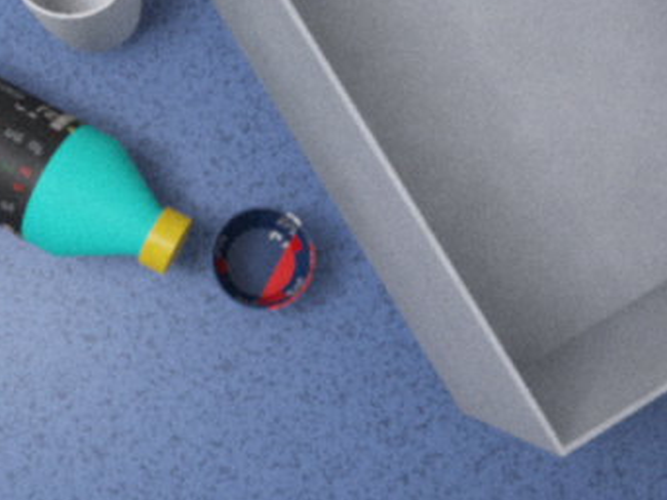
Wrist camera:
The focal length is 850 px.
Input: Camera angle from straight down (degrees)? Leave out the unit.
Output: 8
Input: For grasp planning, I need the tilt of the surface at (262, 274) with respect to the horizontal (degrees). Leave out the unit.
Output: 0
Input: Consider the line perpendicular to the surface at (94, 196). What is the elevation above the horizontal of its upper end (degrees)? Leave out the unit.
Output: 60
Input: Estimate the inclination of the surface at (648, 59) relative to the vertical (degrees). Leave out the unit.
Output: 90
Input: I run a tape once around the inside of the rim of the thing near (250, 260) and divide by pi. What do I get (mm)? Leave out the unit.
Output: 47
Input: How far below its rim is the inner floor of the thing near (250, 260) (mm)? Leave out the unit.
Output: 35
